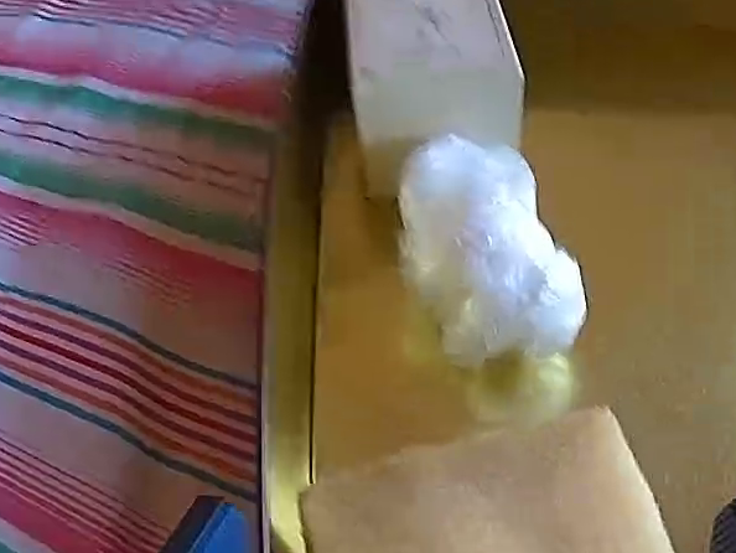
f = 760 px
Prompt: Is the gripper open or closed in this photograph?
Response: It appears to be open.

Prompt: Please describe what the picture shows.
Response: A crumpled, shiny white wad lies on a yellowish surface between a pale box-like object and a tan, flat-looking piece, with a colourful striped cloth on the left.

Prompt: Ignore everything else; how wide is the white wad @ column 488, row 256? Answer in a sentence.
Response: It measures about 4.0 cm.

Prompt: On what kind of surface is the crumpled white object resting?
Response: A smooth, yellowish-brown surface.

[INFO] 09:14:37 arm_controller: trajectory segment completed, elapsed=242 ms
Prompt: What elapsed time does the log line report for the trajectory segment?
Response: 242 ms.

